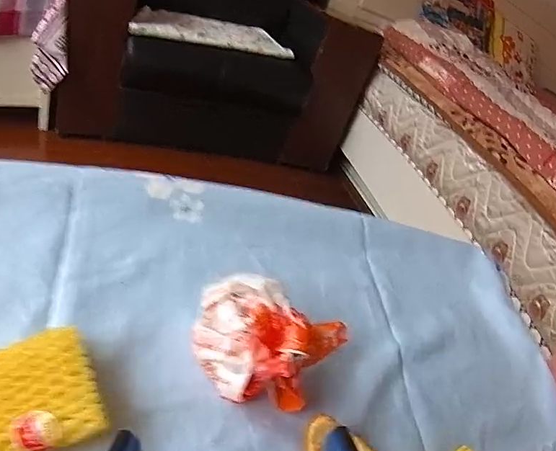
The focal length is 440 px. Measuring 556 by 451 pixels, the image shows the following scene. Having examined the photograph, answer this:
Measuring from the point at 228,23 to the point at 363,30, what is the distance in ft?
1.556

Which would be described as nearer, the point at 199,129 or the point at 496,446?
the point at 496,446

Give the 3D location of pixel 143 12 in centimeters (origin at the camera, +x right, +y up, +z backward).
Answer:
(-39.4, 69.7, -125.3)

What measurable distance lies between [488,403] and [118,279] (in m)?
0.244

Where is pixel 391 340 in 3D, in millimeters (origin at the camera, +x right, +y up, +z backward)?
(73, -70, -268)

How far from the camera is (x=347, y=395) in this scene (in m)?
0.221

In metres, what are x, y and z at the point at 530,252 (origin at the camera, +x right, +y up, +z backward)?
(0.500, -0.027, -0.782)

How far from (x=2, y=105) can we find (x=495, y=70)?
167.8 cm

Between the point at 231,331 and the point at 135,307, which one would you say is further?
the point at 135,307

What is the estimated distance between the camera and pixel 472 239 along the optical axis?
940 mm

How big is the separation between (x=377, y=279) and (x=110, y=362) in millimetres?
195

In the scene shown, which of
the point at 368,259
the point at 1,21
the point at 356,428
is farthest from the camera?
the point at 1,21

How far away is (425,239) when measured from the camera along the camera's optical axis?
14.47 inches

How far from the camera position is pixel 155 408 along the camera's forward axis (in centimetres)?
18.0

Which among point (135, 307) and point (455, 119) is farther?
point (455, 119)

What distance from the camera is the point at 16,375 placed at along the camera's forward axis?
153 mm

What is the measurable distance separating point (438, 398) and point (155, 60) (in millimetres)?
1160

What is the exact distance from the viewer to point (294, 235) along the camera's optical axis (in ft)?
1.028

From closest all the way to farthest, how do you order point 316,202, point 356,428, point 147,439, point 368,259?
point 147,439, point 356,428, point 368,259, point 316,202

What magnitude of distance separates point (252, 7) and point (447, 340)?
1.582 metres

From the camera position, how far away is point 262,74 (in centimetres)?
127.4

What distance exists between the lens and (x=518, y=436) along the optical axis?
23.6cm

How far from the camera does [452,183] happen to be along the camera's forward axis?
40.17 inches
